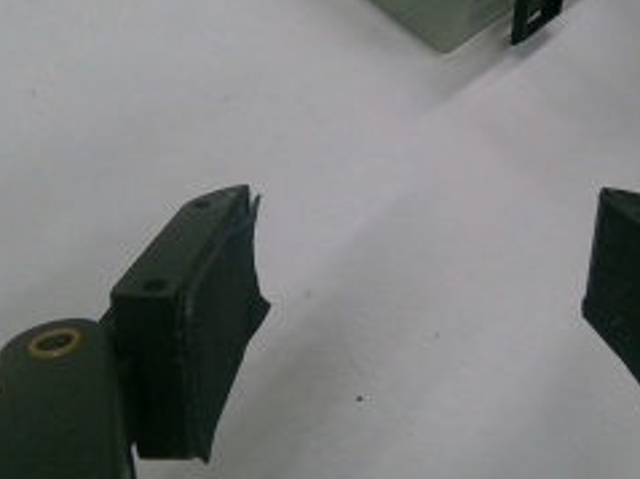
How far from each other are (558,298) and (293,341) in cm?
7.4

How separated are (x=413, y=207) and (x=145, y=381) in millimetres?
110

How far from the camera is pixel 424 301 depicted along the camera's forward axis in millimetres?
152

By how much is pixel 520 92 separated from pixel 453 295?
0.083 metres

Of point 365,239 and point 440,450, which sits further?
point 365,239

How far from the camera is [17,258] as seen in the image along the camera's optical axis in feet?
0.480

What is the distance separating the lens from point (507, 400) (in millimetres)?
142

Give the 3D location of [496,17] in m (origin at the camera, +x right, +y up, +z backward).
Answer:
(0.063, 0.079, -0.198)

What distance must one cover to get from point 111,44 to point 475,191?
12.0 cm

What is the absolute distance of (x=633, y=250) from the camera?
0.087 meters

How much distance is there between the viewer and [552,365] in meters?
0.147

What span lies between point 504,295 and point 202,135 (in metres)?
0.097

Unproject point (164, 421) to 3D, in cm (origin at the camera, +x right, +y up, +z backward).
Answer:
(-1.8, -2.2, -7.1)

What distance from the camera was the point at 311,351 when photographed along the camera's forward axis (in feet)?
0.469

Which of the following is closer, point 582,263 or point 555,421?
point 555,421

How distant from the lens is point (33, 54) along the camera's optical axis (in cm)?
17.6

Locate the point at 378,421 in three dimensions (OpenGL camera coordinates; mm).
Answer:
(14, -43, -137)

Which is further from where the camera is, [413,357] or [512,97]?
[512,97]

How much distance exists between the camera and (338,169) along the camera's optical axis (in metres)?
0.169

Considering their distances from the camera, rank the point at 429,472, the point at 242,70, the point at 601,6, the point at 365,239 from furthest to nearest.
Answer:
the point at 601,6, the point at 242,70, the point at 365,239, the point at 429,472

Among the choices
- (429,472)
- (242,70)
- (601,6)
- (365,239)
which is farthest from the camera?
(601,6)

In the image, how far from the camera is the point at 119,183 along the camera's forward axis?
0.159m

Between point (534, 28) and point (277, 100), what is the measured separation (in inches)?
3.73
